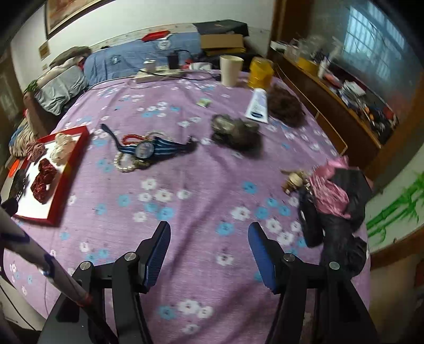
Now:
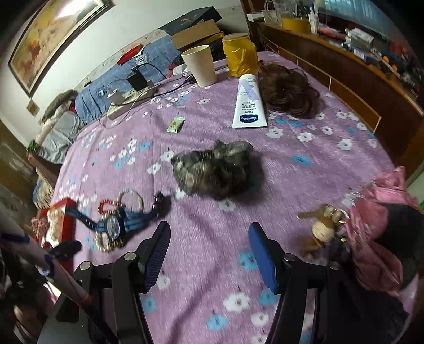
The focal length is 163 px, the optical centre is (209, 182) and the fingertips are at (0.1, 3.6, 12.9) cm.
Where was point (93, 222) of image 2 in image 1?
[119, 145]
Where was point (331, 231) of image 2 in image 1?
[300, 180]
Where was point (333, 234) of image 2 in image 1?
[302, 182]
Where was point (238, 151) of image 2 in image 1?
[252, 126]
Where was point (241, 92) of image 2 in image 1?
[255, 98]
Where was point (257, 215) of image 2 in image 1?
[255, 164]
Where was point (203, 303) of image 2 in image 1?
[215, 212]
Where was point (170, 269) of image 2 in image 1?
[192, 185]
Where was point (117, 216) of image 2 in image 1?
[151, 142]
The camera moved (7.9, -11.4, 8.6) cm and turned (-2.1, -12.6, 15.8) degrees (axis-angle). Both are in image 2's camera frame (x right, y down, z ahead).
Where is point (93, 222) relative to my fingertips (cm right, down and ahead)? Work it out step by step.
Same point in image 1: (119, 145)
Lens distortion: too large to triangulate
Depth ≈ 22.4 cm
Right of the camera ≈ -20.0 cm
Down from the camera ≈ 6.8 cm
From the fingertips = (right, down, depth) - fingertips = (-20.0, 6.8, 22.4) - (0.1, 3.6, 12.9) = (-20.1, 3.2, 9.5) cm
Is that point where the fingertips would close? no
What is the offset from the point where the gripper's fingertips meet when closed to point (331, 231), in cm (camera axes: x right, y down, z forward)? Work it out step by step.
Same point in image 1: (300, 180)
Lens distortion: too large to triangulate
Depth ≈ 12.5 cm
Right of the camera ≈ 12.3 cm
Down from the camera ≈ 5.0 cm
From the fingertips = (right, down, depth) - fingertips = (12.3, 5.0, 12.5) - (0.1, 3.6, 12.9) = (12.2, 1.4, -0.4) cm
Is that point where the fingertips would close? no
